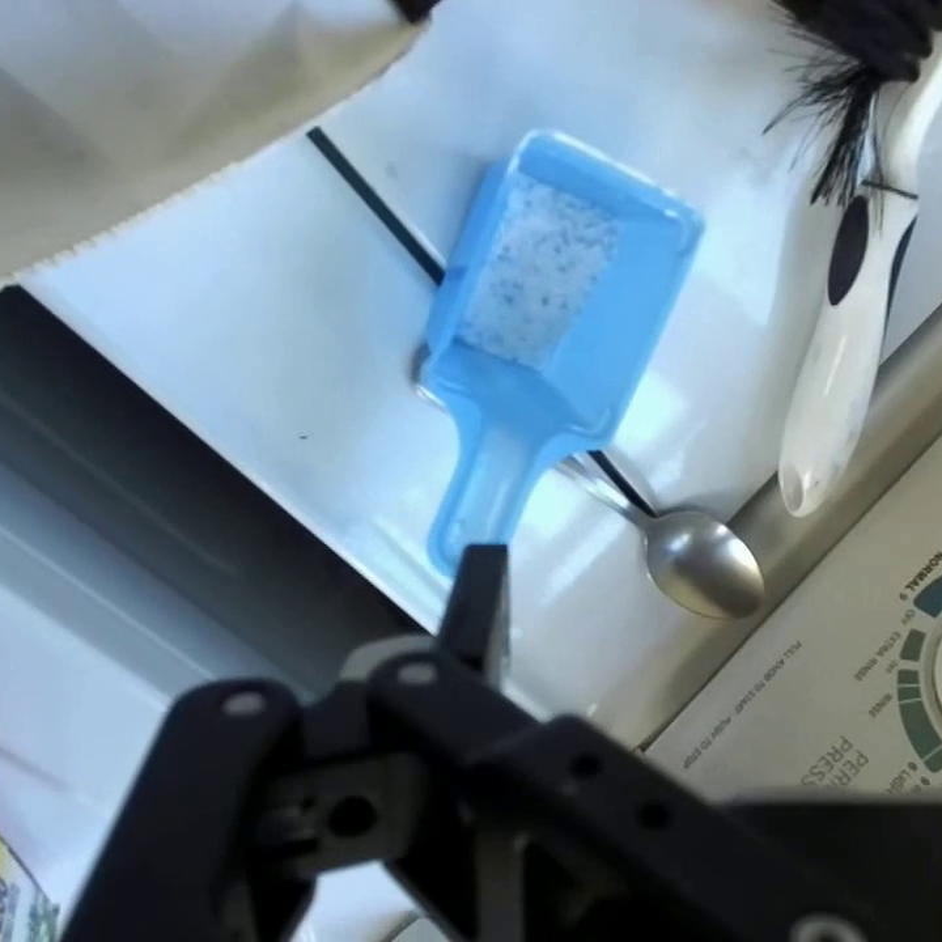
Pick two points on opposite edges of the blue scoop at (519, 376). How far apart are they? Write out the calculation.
Real size: about 12.2 cm
Edges: (437, 565), (613, 163)
Size in pixels = sqrt((613 - 437)^2 + (565 - 163)^2) = 439 px
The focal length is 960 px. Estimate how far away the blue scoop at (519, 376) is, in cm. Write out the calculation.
Distance from the camera = focal length * real size / size in pixels = 960 * 12.2 / 439 = 26.7 cm
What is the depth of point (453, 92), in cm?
27.4
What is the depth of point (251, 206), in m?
0.262
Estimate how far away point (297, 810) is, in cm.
11.0
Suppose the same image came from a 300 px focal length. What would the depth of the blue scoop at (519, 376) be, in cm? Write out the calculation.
Distance from the camera = focal length * real size / size in pixels = 300 * 12.2 / 439 = 8.3 cm
